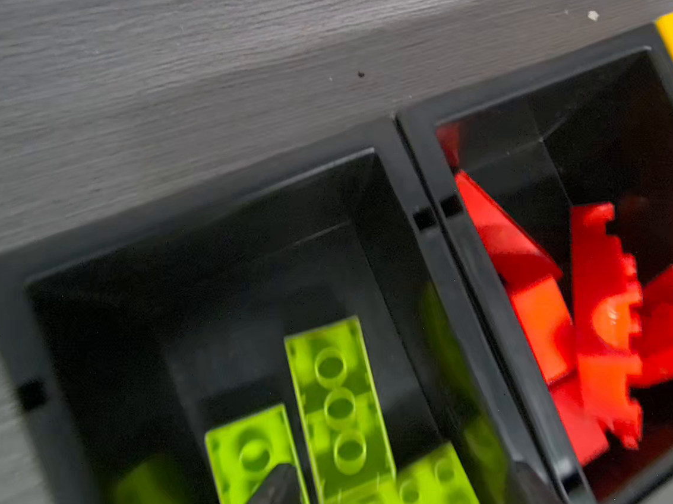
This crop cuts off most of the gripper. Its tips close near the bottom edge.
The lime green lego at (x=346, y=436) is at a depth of one hundred fifty-seven millimetres.
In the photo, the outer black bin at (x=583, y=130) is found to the right of the gripper.
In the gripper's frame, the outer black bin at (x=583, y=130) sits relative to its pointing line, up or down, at fifty-four millimetres up.
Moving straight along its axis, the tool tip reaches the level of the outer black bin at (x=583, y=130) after one hundred forty-one millimetres.
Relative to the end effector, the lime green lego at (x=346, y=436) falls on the left.
